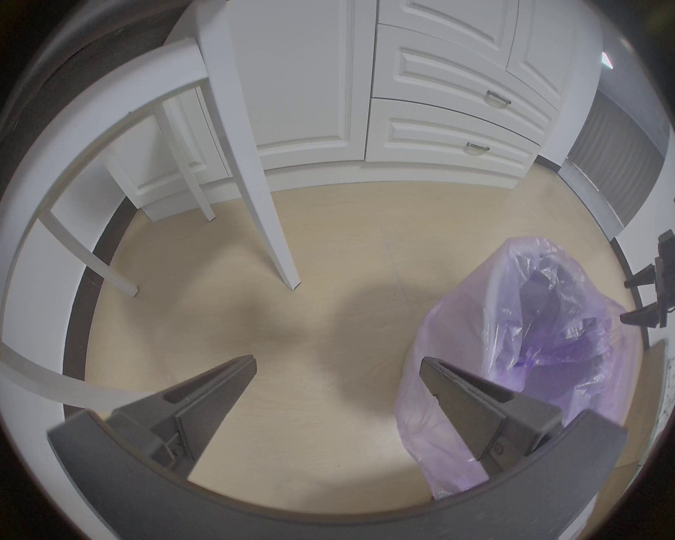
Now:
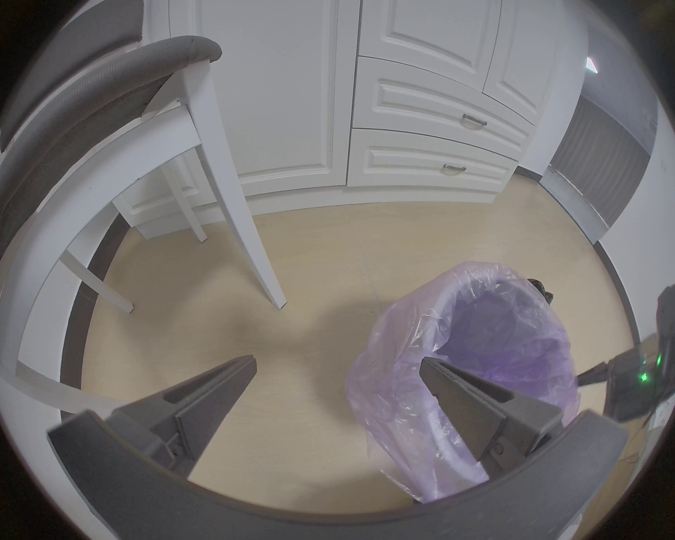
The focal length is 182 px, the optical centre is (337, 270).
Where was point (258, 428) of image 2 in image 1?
[267, 420]
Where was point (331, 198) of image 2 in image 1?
[348, 174]
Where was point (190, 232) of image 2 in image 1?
[198, 211]
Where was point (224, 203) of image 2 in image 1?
[232, 154]
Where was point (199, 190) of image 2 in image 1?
[208, 166]
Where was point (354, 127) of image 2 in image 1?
[375, 96]
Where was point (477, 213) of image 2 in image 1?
[499, 197]
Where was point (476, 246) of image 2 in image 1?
[500, 230]
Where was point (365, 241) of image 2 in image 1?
[385, 220]
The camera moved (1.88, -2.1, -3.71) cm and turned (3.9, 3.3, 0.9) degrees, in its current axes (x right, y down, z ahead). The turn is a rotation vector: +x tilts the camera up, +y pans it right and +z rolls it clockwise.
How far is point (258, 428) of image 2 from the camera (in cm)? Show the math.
Match in image 1: (267, 420)
Lens distortion: too large to triangulate
Depth by eye ≈ 25.4 cm
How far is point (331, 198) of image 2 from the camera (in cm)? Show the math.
Match in image 1: (348, 174)
Lens distortion: too large to triangulate
Depth by eye ≈ 58.6 cm
